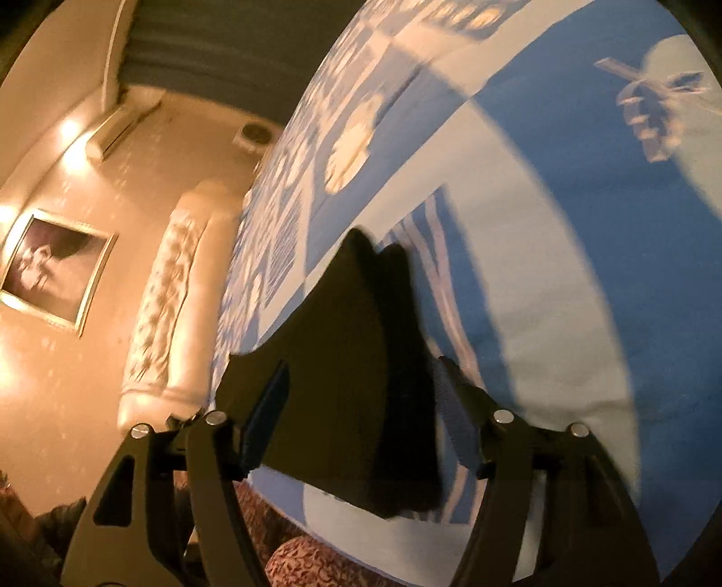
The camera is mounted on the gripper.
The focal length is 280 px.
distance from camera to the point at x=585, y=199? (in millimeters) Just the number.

71

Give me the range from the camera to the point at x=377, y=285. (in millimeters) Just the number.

165

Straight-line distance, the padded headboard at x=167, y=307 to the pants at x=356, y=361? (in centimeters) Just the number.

173.6

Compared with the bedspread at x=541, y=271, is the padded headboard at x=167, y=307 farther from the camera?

yep

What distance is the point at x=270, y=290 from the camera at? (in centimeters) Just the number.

45.4

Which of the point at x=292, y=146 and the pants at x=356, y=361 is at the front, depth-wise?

pants at x=356, y=361

